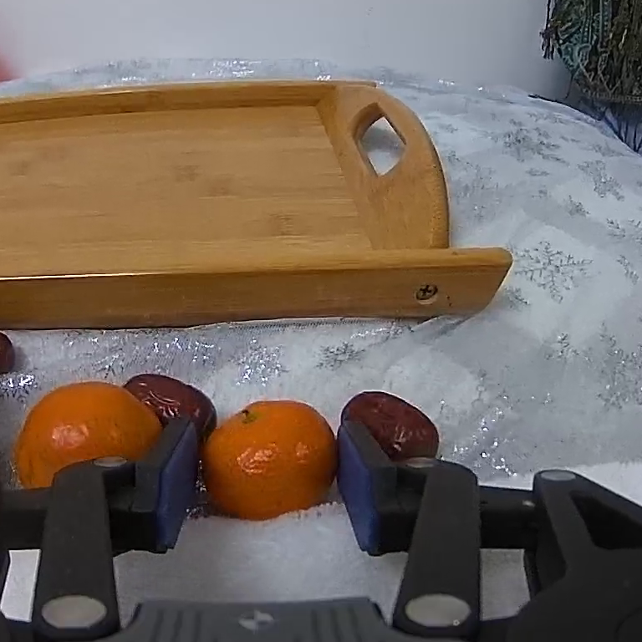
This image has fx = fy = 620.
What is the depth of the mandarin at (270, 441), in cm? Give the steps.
Physical span ≈ 3.0 cm
Endpoints: (270, 400), (270, 518)
Apparent span = 518 − 400 = 118 px
Depth = focal length × physical span / apparent span = 620 × 3.0 / 118 = 15.8 cm
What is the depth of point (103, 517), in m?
0.079
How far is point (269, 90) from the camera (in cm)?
42.2
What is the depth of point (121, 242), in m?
0.264
